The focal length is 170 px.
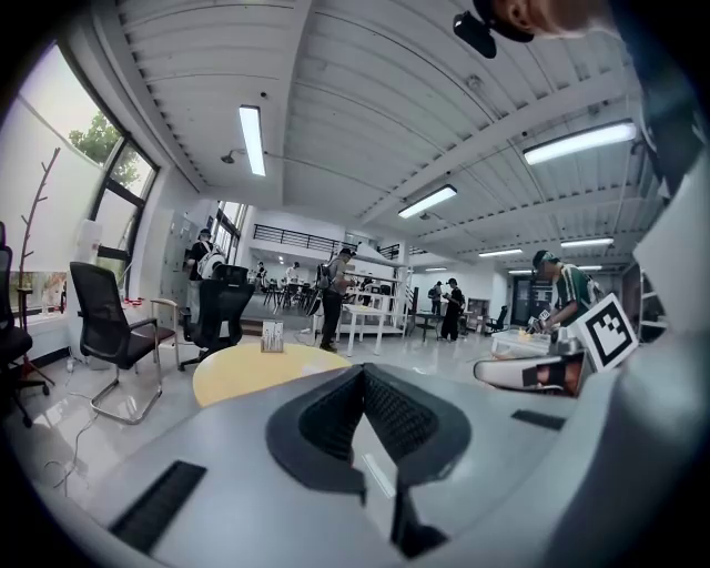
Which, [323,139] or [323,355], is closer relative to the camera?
[323,355]

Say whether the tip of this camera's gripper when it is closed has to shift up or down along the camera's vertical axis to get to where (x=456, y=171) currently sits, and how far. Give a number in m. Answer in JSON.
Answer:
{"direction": "up", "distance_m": 1.681}

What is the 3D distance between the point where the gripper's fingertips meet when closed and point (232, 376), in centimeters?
58.4

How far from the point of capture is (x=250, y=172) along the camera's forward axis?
2444 mm

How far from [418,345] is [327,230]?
4358 mm

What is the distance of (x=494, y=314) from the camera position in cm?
435.0

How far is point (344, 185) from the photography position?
284.7 cm

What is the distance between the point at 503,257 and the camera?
4.313 metres

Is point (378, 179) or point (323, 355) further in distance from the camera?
point (378, 179)

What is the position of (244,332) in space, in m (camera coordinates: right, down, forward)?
(-2.060, 0.899, 2.670)

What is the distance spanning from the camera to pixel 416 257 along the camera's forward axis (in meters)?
5.044

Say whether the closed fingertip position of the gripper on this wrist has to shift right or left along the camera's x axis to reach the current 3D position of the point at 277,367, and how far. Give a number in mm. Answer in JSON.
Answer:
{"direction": "left", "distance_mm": 313}

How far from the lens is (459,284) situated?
4.929 m

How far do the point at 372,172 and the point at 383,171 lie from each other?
0.182 metres

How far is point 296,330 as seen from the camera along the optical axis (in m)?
3.548

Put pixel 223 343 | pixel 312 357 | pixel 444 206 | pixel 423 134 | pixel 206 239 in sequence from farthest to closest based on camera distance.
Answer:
pixel 444 206
pixel 206 239
pixel 423 134
pixel 223 343
pixel 312 357

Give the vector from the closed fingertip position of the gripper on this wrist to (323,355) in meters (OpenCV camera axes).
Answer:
(-0.172, 0.300, 0.661)

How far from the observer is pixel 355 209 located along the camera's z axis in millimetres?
3733

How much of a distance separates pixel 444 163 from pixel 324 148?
64.44 inches

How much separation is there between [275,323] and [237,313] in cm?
102.5

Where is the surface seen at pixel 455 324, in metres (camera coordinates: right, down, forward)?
(2.570, 1.081, 3.954)

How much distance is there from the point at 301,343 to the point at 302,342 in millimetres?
67

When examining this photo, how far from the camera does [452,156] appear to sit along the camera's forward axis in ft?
5.396

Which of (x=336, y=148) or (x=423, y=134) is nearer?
(x=423, y=134)

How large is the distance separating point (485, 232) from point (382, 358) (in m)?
3.905

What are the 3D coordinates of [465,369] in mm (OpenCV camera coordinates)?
(1750, 1406, 2257)

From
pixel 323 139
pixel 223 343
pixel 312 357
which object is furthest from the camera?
pixel 323 139
